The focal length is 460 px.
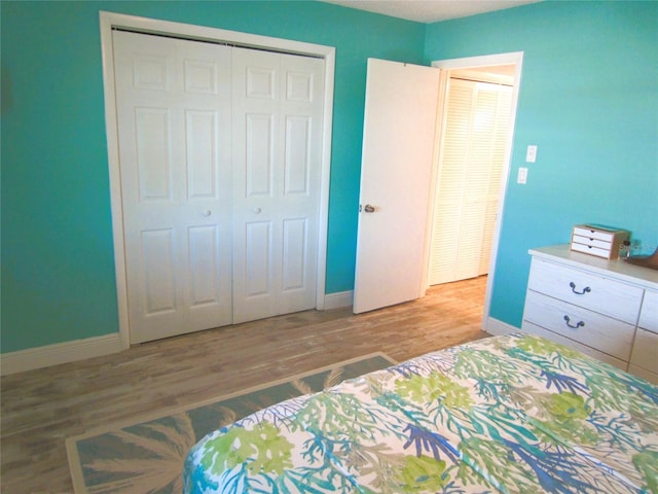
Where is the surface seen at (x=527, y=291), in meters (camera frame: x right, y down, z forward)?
(1.21, 0.27, 2.79)

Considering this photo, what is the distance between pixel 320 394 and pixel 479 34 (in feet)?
10.00

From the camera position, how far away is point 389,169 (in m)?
3.63

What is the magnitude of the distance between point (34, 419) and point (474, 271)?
4.05m

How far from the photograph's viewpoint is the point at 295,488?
112cm

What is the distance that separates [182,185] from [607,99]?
2.69 metres

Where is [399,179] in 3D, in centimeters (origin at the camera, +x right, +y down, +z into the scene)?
(57, -54, 371)

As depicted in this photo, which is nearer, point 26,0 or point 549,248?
point 26,0

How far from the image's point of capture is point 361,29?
3498mm

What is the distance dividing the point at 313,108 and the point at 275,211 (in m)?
0.82

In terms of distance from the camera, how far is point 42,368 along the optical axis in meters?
2.75

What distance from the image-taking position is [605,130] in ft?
9.07

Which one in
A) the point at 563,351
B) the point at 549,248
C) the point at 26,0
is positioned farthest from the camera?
the point at 549,248

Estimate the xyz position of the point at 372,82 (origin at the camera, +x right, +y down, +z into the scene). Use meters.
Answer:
(0.32, -1.21, 3.38)

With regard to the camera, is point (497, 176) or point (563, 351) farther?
point (497, 176)

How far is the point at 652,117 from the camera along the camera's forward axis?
2551mm

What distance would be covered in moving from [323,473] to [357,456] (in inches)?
4.4

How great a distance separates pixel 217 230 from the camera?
3.22 m

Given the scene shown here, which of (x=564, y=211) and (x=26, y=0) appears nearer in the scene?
(x=26, y=0)

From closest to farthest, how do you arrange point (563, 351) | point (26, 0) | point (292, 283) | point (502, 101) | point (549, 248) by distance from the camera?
point (563, 351)
point (26, 0)
point (549, 248)
point (292, 283)
point (502, 101)

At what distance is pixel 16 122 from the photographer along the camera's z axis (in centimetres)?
245

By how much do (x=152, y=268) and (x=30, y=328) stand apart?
763 mm

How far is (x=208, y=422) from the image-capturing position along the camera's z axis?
91.3 inches
